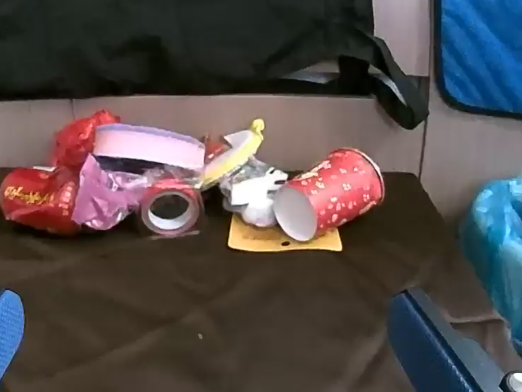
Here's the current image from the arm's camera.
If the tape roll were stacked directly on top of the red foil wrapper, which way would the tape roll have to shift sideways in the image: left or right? left
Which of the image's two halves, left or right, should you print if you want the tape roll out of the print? right
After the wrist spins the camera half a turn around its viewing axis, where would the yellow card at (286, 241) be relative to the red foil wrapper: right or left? left
